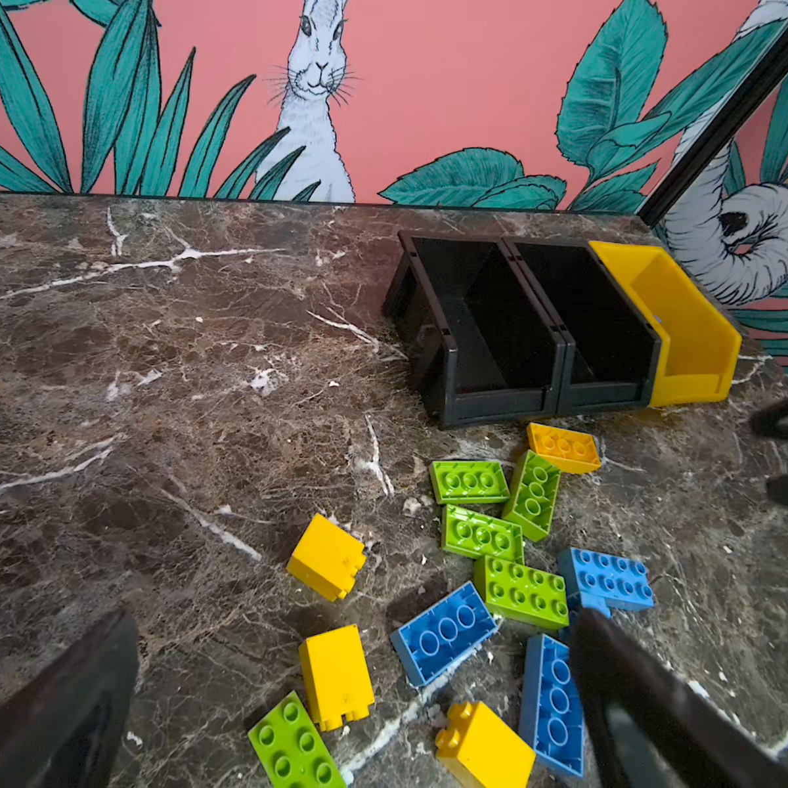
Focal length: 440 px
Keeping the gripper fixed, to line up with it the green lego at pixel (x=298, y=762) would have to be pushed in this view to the right.
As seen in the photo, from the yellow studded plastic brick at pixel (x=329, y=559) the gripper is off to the right.
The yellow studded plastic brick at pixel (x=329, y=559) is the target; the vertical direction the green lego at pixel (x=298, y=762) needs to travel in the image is up.
